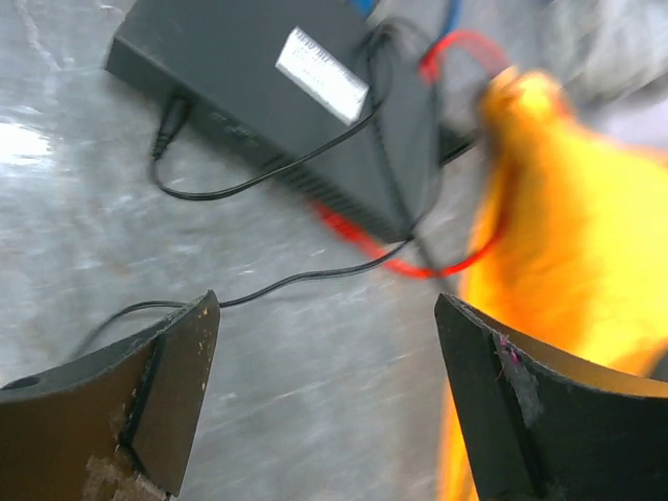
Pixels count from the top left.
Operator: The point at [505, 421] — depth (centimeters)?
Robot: 9.4 centimeters
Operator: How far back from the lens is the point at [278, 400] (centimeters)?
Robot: 21.3 centimeters
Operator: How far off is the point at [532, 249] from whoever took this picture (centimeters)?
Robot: 28.5 centimeters
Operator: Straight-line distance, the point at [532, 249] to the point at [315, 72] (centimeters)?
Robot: 19.4 centimeters
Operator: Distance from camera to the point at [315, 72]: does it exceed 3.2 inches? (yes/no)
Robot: yes
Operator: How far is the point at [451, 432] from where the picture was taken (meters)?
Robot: 0.300 meters
